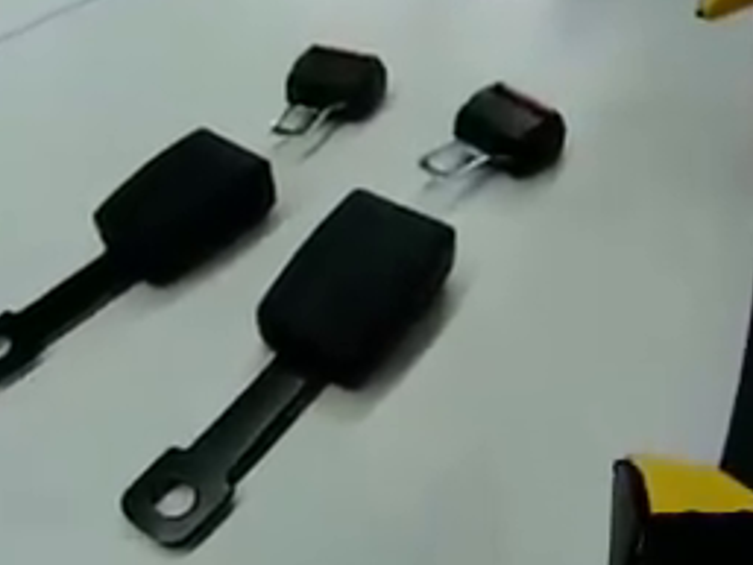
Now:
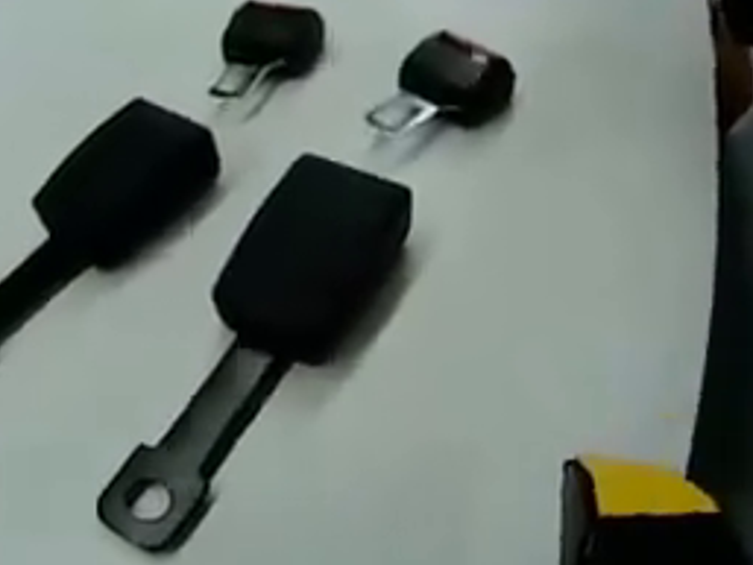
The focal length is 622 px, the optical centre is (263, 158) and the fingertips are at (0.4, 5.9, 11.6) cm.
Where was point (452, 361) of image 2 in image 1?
[485, 392]
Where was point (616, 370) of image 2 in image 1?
[648, 407]
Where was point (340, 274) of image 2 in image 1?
[381, 304]
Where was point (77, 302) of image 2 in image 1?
[126, 312]
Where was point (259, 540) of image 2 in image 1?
[284, 541]
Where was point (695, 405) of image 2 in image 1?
[724, 438]
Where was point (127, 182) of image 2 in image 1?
[184, 205]
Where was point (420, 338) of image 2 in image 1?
[457, 368]
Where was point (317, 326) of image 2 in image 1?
[355, 352]
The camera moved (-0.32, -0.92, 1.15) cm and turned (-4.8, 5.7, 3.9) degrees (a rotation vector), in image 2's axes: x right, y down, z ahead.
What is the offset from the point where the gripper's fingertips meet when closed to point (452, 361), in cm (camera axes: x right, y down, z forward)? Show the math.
In image 1: (485, 392)
Lens distortion: too large to triangulate
Depth by eye ≈ 20.2 cm
Right of the camera ≈ 6.6 cm
Down from the camera ≈ 7.1 cm
From the fingertips = (right, down, depth) - fingertips = (6.6, 7.1, 20.2) - (0.4, 5.9, 11.6) = (6.2, 1.2, 8.6) cm
If I closed now, would that point be between the fingertips? no
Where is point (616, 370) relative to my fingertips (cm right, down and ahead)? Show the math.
In image 1: (648, 407)
Lens distortion: too large to triangulate
Depth by eye ≈ 19.0 cm
Right of the camera ≈ 12.8 cm
Down from the camera ≈ 7.7 cm
From the fingertips = (right, down, depth) - fingertips = (12.8, 7.7, 19.0) - (0.4, 5.9, 11.6) = (12.4, 1.8, 7.4) cm
If I closed now, would that point be between the fingertips? no
